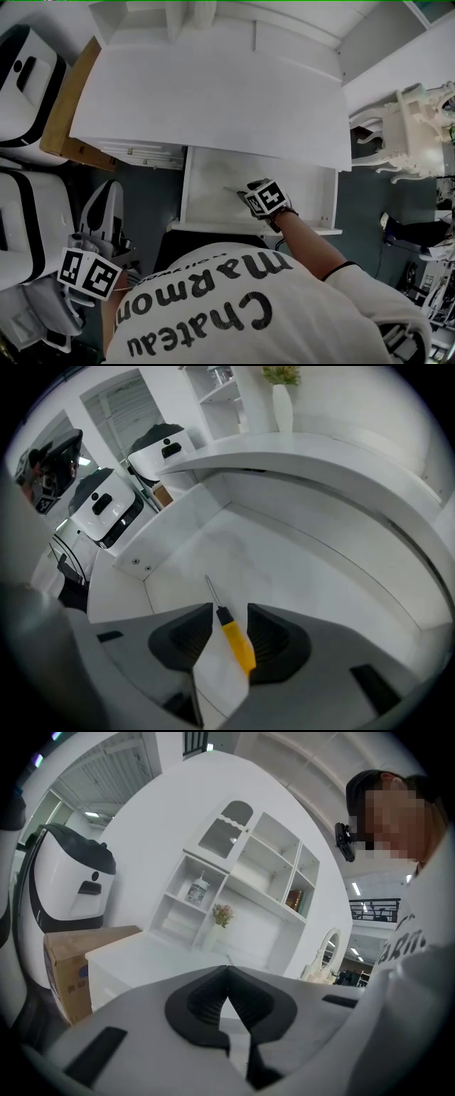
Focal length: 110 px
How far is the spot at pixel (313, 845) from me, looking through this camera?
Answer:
1068 millimeters
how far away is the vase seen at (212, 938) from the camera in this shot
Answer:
695 millimeters
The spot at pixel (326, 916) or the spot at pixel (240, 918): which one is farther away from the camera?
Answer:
the spot at pixel (326, 916)
